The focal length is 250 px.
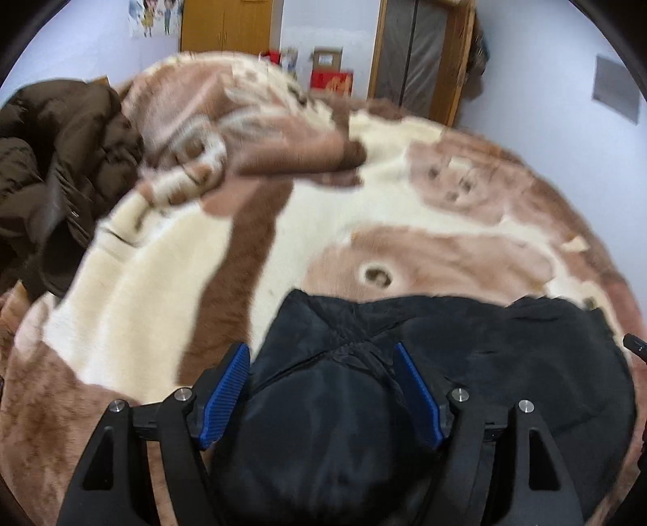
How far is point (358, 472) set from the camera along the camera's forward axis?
3.24 inches

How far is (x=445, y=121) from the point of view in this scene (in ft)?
5.522

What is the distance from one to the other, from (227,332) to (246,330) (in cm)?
1.8

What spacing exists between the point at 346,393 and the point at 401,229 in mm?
280

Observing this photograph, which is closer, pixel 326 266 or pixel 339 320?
pixel 339 320

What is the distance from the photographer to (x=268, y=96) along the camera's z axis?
0.388m

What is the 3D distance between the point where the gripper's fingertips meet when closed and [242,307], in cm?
12.9

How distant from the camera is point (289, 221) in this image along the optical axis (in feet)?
1.058

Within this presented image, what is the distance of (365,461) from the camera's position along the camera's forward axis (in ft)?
0.279

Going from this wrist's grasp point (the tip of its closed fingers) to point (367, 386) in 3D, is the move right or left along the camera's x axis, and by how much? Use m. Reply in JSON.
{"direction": "right", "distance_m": 0.022}

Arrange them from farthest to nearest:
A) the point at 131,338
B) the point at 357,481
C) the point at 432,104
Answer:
the point at 432,104 > the point at 131,338 > the point at 357,481

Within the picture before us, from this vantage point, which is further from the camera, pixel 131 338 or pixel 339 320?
pixel 131 338

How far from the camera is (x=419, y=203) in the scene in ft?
1.341

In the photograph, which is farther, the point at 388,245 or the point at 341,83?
the point at 341,83

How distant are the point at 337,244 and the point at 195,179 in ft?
0.824

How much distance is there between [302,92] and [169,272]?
57.9 cm

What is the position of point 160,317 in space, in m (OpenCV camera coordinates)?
(-0.160, 0.040, 0.212)

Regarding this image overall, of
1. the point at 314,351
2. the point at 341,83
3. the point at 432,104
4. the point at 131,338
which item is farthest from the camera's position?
the point at 432,104

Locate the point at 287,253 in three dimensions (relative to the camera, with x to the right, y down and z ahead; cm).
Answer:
(-3.8, -2.9, 28.5)

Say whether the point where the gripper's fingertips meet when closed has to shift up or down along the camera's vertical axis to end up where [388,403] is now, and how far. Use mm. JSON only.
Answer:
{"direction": "down", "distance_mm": 22}

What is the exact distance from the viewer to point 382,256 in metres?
0.298

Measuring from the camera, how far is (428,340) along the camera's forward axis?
12.7cm

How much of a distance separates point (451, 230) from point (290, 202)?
253 mm

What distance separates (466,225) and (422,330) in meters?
0.330

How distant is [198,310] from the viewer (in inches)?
8.89

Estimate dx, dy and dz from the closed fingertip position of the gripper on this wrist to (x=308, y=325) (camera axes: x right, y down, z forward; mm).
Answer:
(-6, -10, 1)

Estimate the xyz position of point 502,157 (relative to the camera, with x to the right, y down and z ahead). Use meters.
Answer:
(0.662, -0.439, 0.646)
